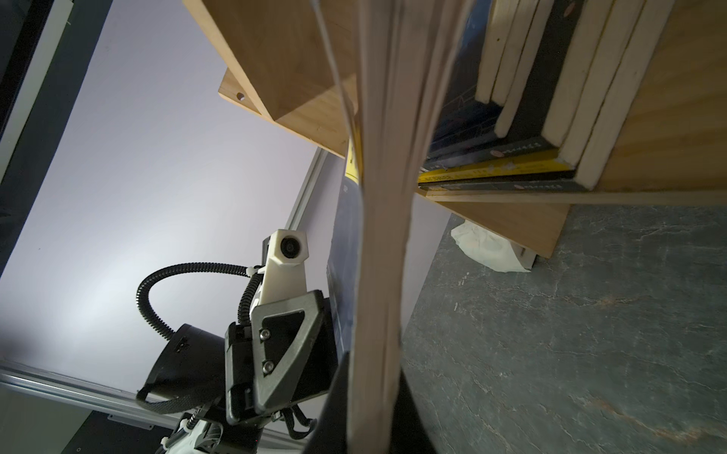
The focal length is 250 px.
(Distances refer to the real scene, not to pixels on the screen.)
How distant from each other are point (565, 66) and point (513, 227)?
276 millimetres

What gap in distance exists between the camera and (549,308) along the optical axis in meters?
0.347

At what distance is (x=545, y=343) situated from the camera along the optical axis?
336 millimetres

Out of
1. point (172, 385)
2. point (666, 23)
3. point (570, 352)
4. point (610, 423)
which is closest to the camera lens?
point (666, 23)

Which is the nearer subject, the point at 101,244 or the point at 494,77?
the point at 494,77

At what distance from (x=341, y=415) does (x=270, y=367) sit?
0.137 m

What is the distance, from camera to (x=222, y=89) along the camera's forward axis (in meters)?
0.280

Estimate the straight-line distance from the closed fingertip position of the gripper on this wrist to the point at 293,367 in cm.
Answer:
8.8

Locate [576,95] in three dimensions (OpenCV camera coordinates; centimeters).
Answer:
(10.0, -5.5, 12.1)

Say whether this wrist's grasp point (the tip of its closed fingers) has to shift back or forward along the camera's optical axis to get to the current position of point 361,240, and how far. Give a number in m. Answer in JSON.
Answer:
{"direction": "back", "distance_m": 0.041}

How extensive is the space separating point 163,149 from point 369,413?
0.765 m

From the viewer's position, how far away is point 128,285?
0.613 meters

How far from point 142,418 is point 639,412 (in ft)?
3.020

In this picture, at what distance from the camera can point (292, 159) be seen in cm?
65.8

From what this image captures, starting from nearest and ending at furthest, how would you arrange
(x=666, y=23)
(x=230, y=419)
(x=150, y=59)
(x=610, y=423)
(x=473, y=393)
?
(x=666, y=23), (x=230, y=419), (x=610, y=423), (x=473, y=393), (x=150, y=59)

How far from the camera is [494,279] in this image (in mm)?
460

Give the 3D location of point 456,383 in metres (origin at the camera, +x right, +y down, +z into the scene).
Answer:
(0.158, 0.273, 0.450)

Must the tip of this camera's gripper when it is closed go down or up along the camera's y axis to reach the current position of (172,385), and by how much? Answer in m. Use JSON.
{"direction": "down", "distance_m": 0.082}

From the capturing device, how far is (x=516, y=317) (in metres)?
0.388

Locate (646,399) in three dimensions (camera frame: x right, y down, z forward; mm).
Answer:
(255, 155, 232)

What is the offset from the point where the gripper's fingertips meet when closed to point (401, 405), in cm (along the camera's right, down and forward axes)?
(1.0, -0.6, -2.9)

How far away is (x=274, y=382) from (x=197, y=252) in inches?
23.49

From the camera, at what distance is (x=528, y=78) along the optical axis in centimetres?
14.1

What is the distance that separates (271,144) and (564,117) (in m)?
0.640

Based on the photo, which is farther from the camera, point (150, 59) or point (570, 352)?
point (150, 59)

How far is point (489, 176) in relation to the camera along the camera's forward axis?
0.185 meters

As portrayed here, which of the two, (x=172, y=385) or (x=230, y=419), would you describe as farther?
(x=172, y=385)
